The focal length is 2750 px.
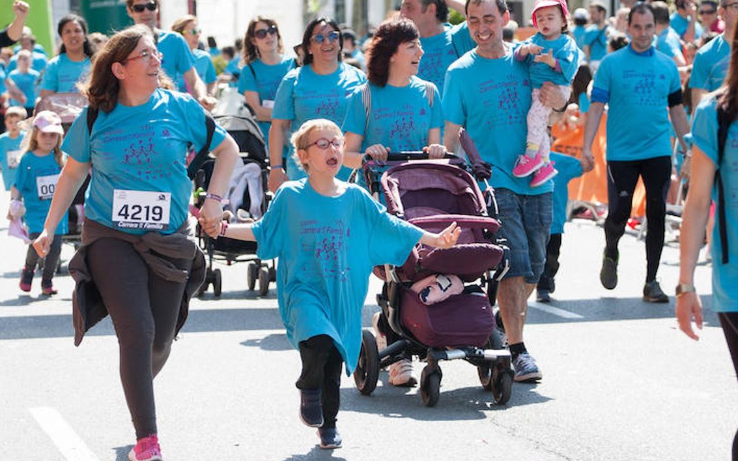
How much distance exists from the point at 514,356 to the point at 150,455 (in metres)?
3.49

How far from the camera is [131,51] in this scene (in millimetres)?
11354

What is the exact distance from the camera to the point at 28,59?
41.2 m

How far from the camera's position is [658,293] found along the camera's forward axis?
18692mm

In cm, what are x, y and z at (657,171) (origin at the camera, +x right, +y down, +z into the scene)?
(198, -40, 1889)

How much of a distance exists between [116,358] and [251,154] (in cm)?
498

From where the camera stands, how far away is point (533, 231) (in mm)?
14541

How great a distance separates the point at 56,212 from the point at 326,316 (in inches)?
47.8

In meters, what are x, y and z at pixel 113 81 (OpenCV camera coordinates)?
(-1.06, -0.62, 11.46)

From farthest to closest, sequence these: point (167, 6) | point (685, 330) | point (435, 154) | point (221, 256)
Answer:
1. point (167, 6)
2. point (221, 256)
3. point (435, 154)
4. point (685, 330)

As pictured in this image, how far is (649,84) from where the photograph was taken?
18781mm

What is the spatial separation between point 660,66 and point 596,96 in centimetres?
49

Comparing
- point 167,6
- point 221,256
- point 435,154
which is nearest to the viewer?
point 435,154

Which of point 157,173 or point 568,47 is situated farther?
point 568,47

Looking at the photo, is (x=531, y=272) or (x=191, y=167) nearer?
(x=191, y=167)

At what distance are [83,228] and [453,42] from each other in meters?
5.95

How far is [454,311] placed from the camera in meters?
13.1

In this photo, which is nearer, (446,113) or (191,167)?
(191,167)

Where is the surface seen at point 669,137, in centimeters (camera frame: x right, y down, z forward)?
(207, -64, 1899)

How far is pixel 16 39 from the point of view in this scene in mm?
20449

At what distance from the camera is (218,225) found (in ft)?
37.3

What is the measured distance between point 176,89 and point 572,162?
306 inches

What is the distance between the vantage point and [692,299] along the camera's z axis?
8.98 metres
